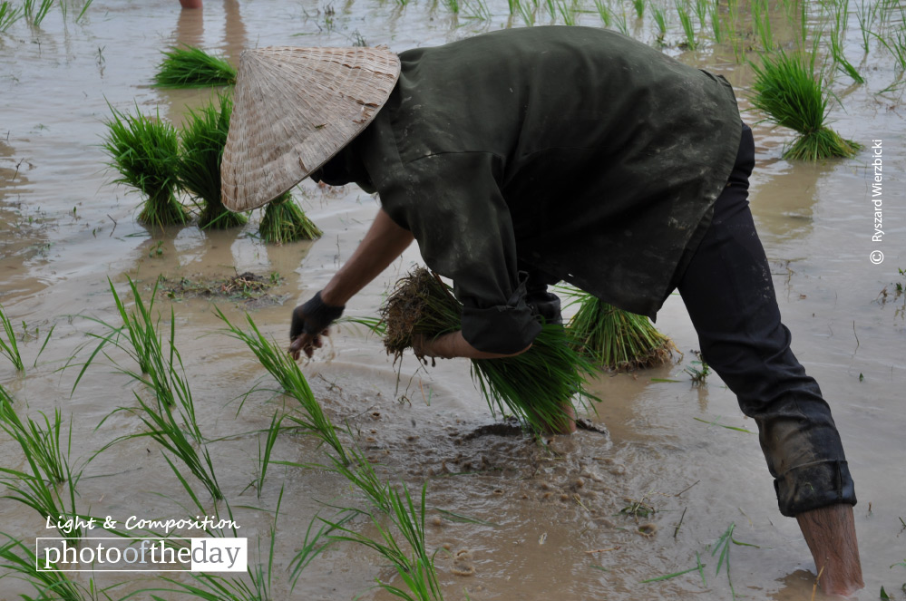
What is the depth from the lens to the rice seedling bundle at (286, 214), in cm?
422.3
